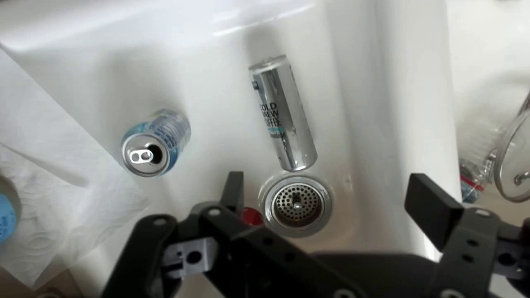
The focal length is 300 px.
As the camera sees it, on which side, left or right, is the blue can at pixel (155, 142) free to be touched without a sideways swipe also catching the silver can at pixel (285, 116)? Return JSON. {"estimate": "left"}
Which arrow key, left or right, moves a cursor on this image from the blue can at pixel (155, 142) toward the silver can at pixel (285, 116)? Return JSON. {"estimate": "right"}
